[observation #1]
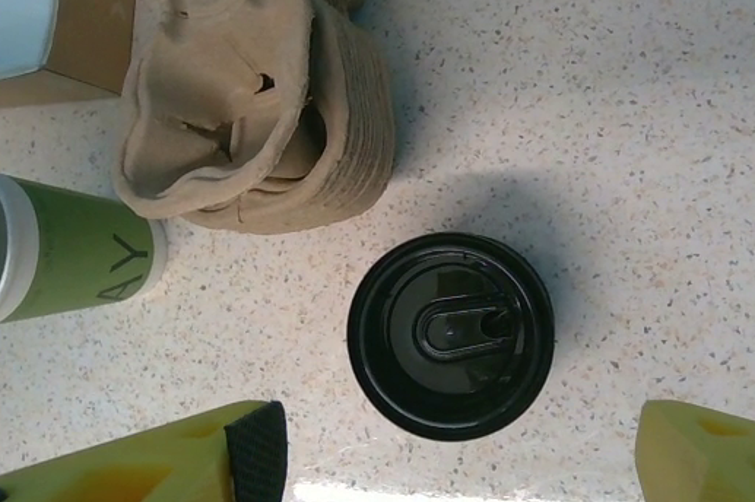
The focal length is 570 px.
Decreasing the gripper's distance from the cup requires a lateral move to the left.
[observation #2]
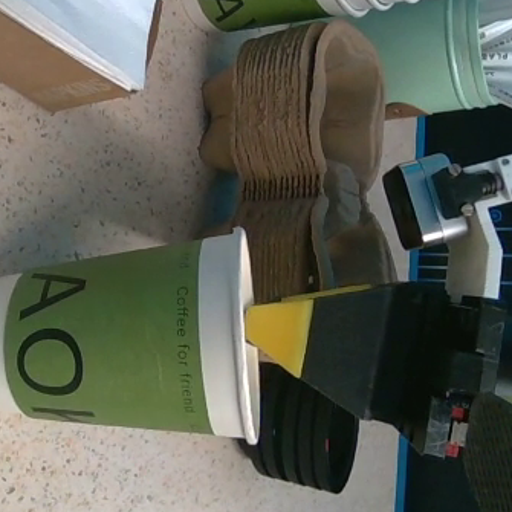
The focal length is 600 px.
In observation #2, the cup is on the left.
